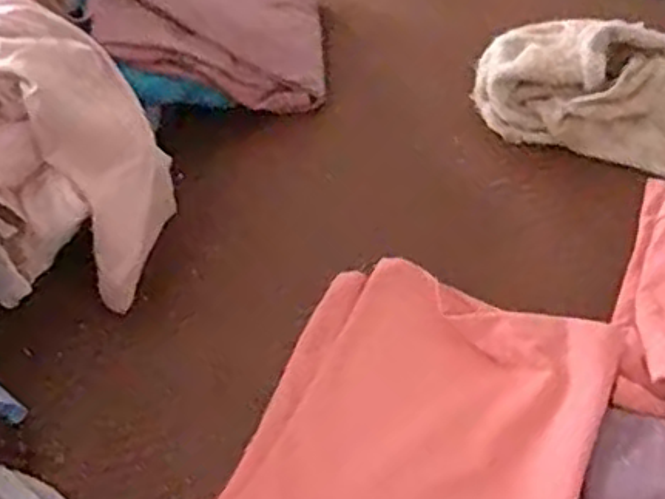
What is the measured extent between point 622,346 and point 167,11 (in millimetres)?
499

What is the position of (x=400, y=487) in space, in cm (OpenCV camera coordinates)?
(4.8, 16.8, 59.5)

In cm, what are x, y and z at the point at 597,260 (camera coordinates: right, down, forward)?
(24.4, 1.0, 77.0)

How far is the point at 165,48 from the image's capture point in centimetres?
81.1

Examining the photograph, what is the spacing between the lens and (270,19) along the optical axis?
0.87 meters

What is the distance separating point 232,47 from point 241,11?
0.128 ft

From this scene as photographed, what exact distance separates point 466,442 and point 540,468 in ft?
0.19

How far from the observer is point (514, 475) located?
583mm

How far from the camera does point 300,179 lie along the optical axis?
0.87m

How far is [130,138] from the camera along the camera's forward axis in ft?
2.29

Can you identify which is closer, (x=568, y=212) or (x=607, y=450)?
(x=607, y=450)

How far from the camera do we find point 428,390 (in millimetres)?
636

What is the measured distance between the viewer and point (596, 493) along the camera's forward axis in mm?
563

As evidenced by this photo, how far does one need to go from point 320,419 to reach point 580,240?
0.31m

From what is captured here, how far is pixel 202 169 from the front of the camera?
2.818 feet

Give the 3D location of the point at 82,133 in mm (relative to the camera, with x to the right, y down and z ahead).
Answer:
(-184, -85, 675)

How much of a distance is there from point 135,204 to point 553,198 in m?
0.37

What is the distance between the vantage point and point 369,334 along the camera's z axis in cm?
66.7

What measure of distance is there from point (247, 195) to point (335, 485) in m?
0.34

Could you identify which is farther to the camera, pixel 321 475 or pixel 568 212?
pixel 568 212
